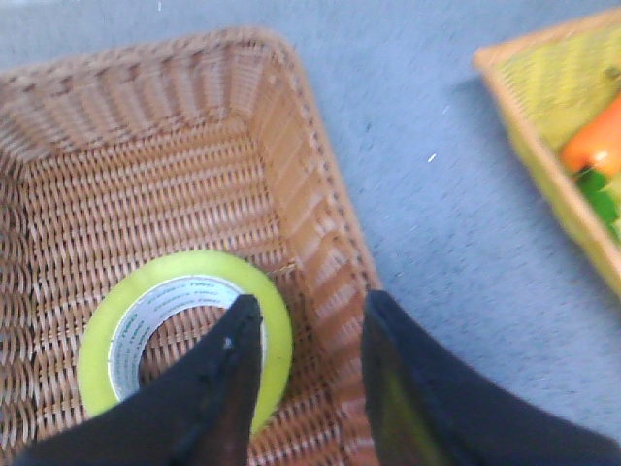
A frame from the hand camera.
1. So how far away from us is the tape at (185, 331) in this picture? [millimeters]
about 298 mm
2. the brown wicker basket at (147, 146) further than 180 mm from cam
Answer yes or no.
yes
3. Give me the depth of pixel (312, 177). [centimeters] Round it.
about 31 cm
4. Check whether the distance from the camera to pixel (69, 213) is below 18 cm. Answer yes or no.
no
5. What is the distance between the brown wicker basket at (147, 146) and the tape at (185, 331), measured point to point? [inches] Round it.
about 6 in
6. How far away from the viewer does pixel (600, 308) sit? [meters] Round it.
about 0.34 m
